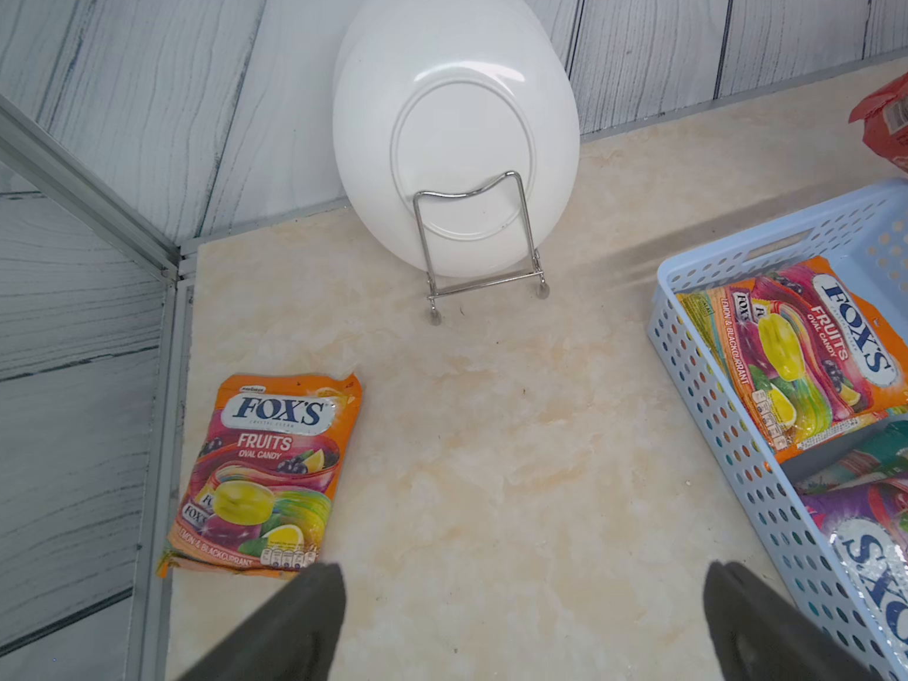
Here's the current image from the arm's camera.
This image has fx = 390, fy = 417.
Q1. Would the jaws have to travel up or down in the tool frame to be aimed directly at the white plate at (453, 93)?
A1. Up

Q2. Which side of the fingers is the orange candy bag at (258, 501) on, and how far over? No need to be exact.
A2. 20 cm to the left

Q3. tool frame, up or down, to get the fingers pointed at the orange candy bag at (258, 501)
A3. Down

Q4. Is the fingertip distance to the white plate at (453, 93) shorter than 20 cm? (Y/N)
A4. N

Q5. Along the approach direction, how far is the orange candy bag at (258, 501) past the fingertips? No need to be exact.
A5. About 16 cm

